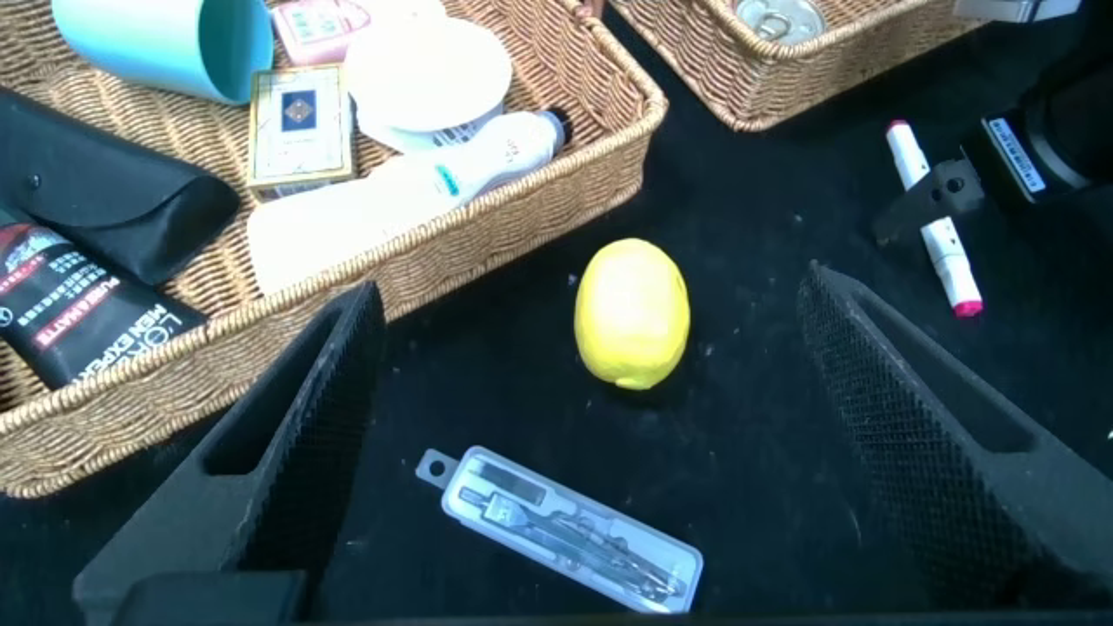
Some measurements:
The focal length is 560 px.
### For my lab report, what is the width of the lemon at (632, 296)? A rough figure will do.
6 cm.

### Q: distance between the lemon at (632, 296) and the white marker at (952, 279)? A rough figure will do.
22 cm.

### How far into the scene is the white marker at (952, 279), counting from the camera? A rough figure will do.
34 cm.

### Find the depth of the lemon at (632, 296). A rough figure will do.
28 cm.

